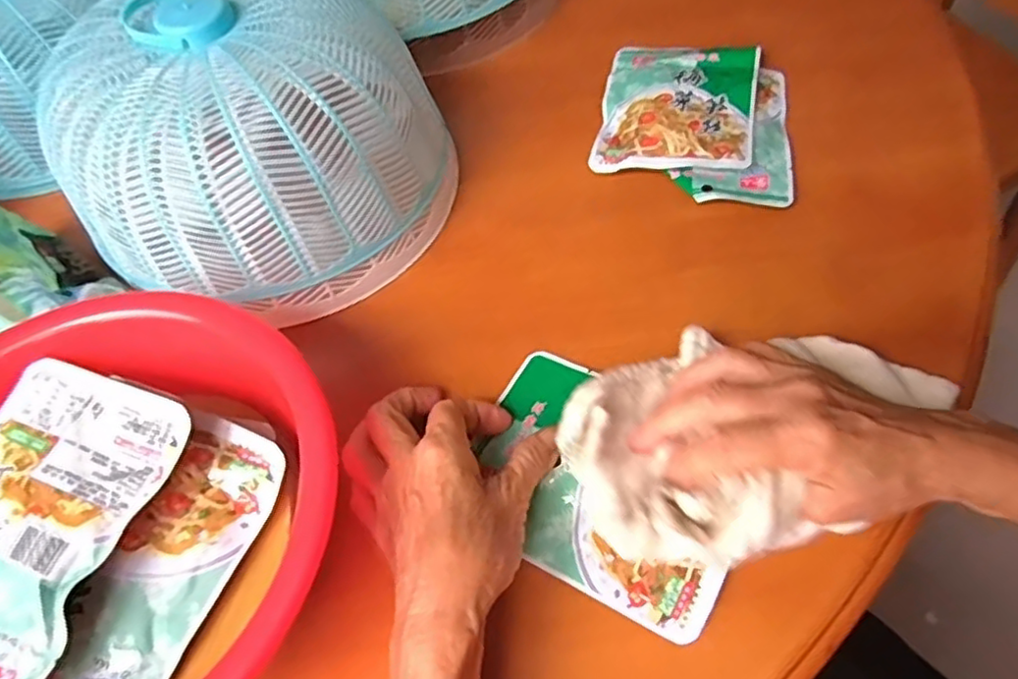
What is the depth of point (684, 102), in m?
0.472
